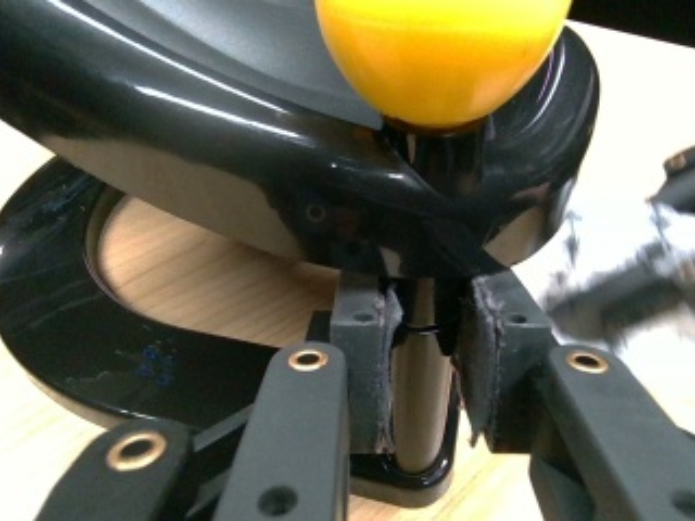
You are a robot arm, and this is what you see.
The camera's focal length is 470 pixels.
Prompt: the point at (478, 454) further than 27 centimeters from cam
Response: no

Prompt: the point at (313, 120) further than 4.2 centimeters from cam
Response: yes

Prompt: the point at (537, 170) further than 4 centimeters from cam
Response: yes

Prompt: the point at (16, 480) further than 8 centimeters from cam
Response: yes

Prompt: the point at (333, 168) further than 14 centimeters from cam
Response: no

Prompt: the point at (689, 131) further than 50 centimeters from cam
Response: no

